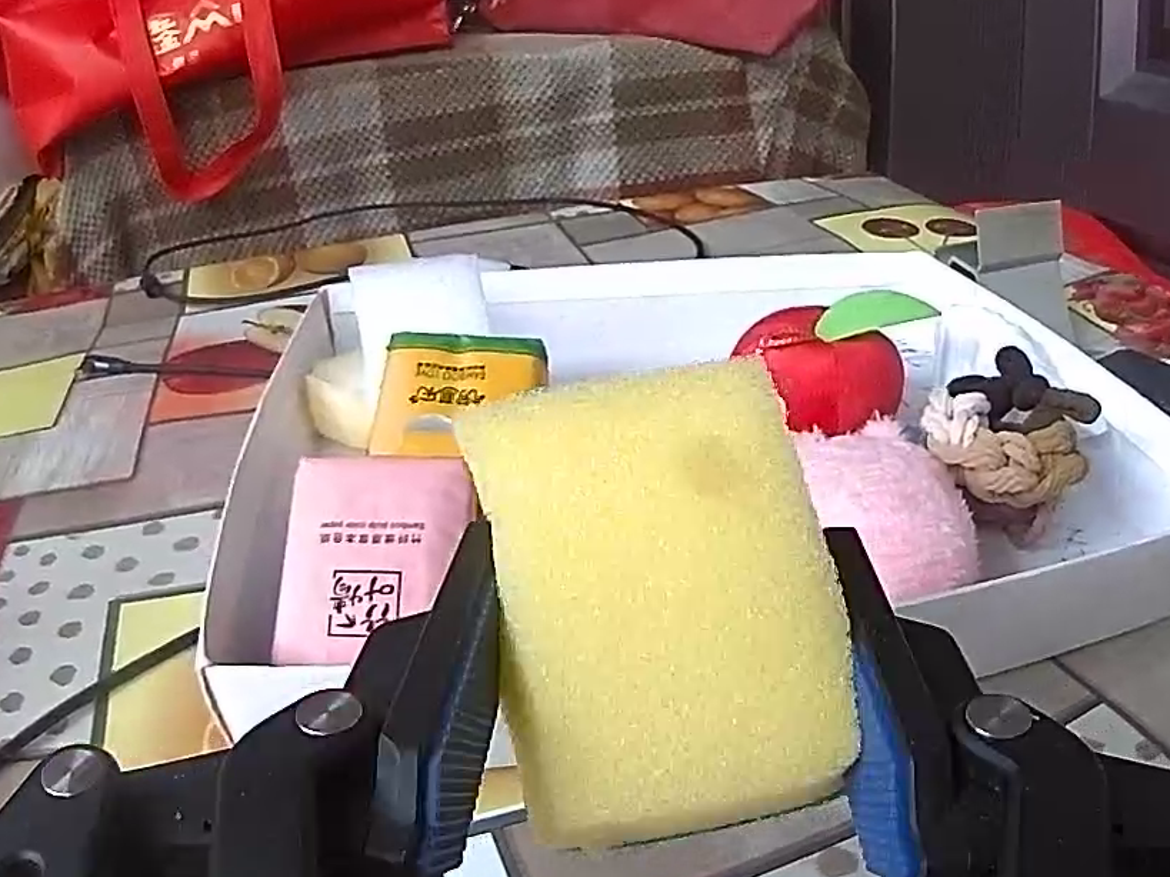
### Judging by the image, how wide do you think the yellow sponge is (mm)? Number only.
38

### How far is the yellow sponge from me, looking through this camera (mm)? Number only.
96

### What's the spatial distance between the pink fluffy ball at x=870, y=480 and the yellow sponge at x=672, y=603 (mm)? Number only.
153

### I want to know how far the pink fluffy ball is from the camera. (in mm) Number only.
237

